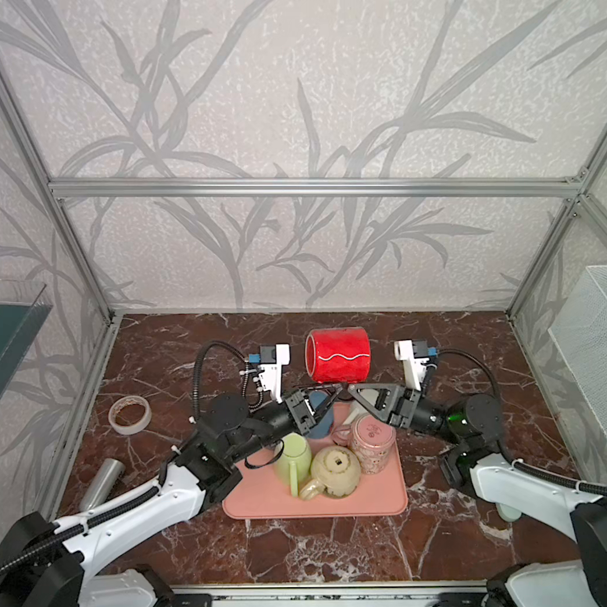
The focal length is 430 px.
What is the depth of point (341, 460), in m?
0.851
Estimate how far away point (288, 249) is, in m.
1.131
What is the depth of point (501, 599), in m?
0.662
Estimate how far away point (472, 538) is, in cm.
84.6
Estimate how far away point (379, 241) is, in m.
1.114
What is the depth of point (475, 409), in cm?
61.3
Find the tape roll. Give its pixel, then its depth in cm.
(138, 427), 98.7 cm
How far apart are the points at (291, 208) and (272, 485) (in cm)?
64.4
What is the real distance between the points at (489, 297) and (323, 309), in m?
0.490
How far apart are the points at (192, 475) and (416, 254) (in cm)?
84.9
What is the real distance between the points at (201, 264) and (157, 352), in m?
0.267
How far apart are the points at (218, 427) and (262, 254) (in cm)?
68.1
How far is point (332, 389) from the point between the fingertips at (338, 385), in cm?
1.5
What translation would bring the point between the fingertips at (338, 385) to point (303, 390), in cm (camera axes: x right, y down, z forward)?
-5.8, 0.4, -3.6
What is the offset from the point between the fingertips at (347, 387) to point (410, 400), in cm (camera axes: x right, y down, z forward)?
8.9, 1.5, -4.8
